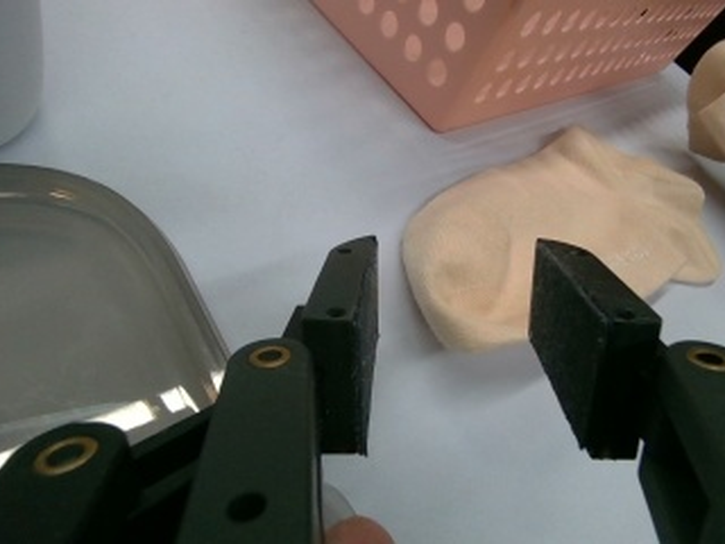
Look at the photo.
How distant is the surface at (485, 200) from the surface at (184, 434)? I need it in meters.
0.141
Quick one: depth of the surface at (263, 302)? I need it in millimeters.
133
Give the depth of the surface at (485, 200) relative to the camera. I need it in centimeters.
18.1
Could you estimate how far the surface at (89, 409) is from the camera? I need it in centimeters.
10.3
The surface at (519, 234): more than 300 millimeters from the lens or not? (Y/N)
N
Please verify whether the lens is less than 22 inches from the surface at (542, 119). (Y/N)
Y
